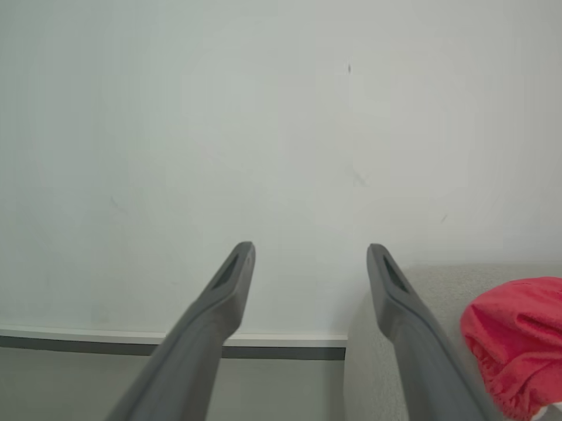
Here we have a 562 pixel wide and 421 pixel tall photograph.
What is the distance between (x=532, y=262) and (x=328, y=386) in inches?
19.08

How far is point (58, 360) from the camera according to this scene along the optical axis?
679 millimetres

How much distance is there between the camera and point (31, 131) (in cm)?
51.7

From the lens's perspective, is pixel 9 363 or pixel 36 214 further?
pixel 9 363

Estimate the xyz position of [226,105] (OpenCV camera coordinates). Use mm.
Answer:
(-83, -160, 464)

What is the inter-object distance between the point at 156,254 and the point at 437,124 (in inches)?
21.72

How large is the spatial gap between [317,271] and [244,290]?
0.479 meters

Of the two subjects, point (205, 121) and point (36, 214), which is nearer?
point (205, 121)

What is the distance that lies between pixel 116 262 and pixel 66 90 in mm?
311

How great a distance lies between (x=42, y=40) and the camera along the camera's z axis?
46.3cm

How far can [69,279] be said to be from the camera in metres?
0.626

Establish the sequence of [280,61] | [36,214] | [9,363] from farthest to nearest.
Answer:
[9,363] → [36,214] → [280,61]

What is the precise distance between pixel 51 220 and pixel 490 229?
2.684 feet

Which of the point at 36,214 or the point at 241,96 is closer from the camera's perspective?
the point at 241,96

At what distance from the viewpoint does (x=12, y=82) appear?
491mm

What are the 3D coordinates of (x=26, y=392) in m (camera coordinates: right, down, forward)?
(-0.538, 0.382, 0.604)

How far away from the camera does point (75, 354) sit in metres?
0.693

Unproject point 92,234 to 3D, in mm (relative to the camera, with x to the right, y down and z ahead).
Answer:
(-357, 47, 578)

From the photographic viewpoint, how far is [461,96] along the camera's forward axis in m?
0.414

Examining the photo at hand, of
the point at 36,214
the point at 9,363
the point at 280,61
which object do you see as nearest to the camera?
the point at 280,61

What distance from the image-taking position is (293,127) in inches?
18.21

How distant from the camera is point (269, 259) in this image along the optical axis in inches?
21.89

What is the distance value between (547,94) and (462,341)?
40.9 centimetres
